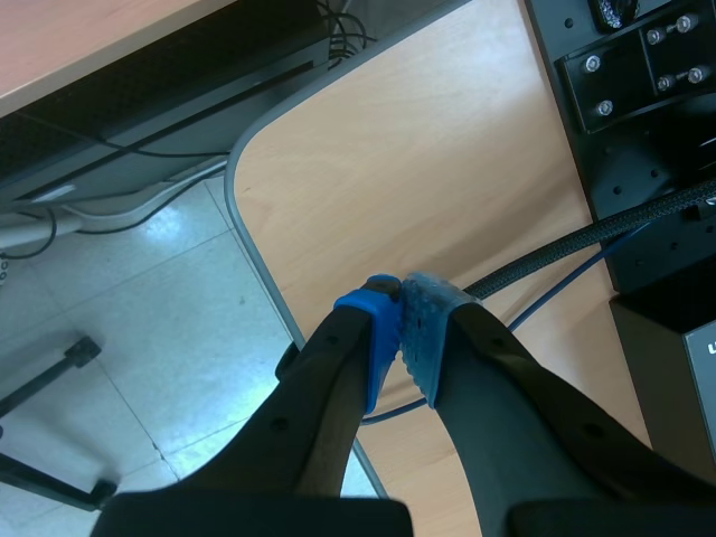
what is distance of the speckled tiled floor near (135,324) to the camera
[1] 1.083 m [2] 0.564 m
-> 1
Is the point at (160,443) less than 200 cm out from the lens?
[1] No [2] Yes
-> 2
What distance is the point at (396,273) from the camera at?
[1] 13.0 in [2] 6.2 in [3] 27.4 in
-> 1
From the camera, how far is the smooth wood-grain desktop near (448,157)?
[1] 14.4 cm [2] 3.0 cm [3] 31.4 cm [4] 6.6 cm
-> 3
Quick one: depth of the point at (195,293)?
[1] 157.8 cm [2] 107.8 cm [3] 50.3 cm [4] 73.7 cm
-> 2
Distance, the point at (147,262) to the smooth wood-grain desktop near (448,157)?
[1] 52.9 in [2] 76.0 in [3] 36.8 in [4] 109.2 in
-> 3
